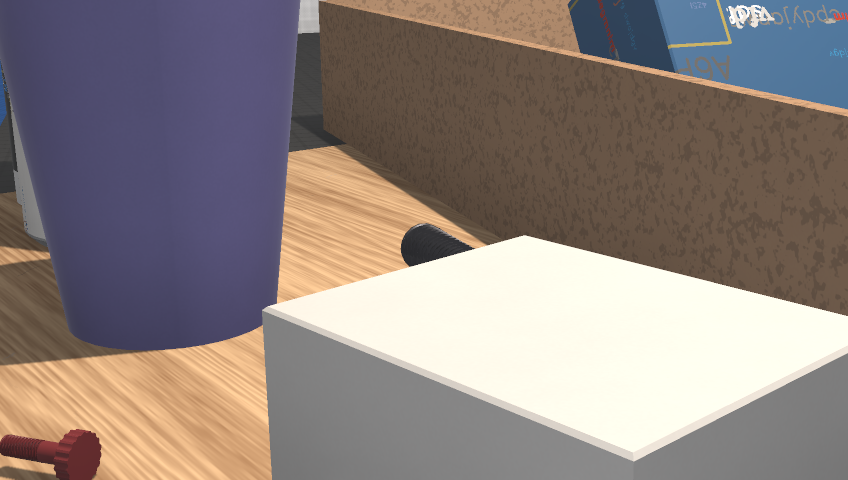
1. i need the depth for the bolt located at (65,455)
Around 0.244m.
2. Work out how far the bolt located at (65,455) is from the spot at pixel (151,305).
0.084m or so.
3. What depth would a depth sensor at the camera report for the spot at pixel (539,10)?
I'd estimate 0.699m.
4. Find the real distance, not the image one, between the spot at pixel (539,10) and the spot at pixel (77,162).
My estimate is 0.440m.
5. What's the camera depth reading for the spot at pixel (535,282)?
The spot at pixel (535,282) sits about 0.231m away.
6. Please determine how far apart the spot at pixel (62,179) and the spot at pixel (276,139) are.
They're about 0.060m apart.
